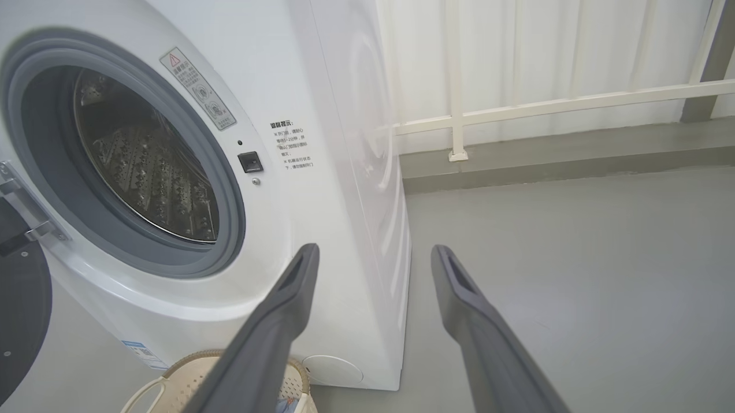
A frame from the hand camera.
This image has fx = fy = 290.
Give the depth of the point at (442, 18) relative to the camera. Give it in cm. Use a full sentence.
The camera sees the point at (442, 18) at a depth of 99.8 cm.
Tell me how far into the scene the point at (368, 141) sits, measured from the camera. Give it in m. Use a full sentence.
The camera is separated from the point at (368, 141) by 0.406 m.
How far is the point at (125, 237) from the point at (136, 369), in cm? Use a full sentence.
The real-world distance between the point at (125, 237) and the point at (136, 369) is approximately 45.2 cm.
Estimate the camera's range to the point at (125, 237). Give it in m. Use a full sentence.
In camera coordinates, the point at (125, 237) has a depth of 0.453 m.
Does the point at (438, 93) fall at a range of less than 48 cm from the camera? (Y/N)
N
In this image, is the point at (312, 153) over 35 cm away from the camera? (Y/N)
N
